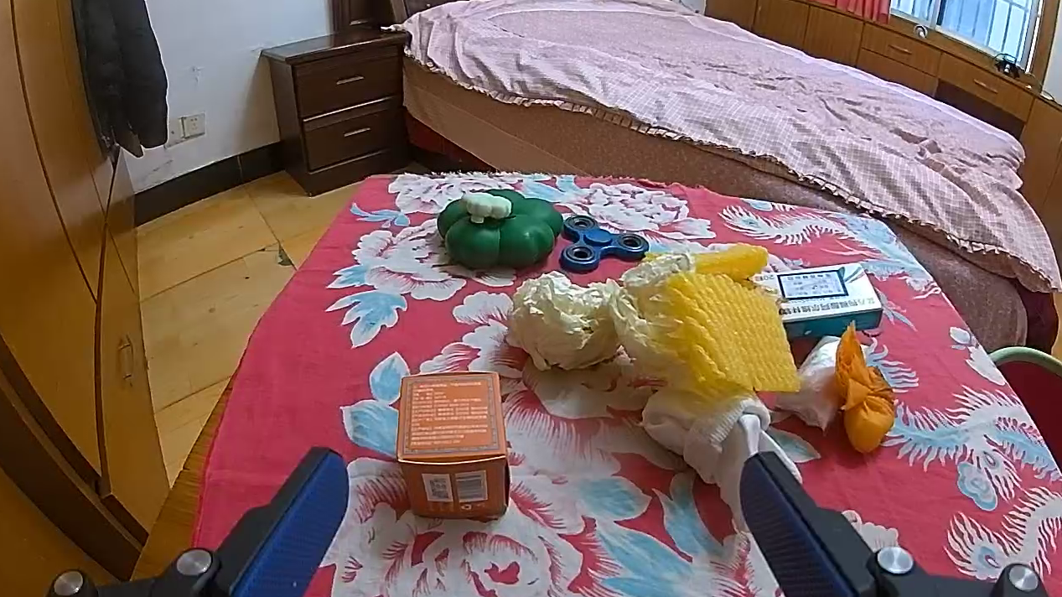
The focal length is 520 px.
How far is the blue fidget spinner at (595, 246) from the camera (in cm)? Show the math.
Physical span ≈ 5.8 cm
Endpoints: (569, 243), (644, 254)
Span in pixels = √((644 − 569)² + (254 − 243)²) = 76 px
Depth = focal length × physical span / span in pixels = 520 × 5.8 / 76 = 39.7 cm
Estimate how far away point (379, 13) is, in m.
1.70
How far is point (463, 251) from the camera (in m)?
0.36
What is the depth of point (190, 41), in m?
1.30
